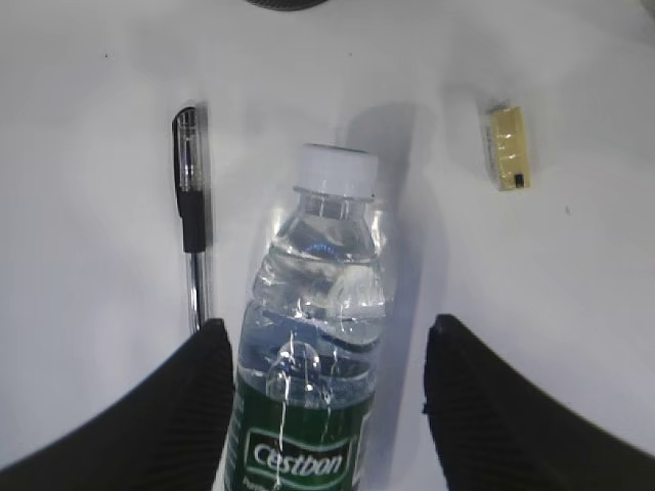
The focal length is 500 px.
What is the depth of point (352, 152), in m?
0.196
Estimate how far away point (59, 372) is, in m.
0.283
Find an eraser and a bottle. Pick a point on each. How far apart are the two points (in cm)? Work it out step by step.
Eraser: at (509, 148), depth ≈ 19.6 cm
Bottle: at (312, 358), depth ≈ 19.3 cm
Difference in the image plane ≈ 11.1 cm
Depth difference = 19.6 - 19.3 = 0.3 cm
Distance = √(difference in the image plane² + depth difference²) = √(11.1² + 0.3²) = 11.1 cm
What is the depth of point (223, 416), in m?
0.113
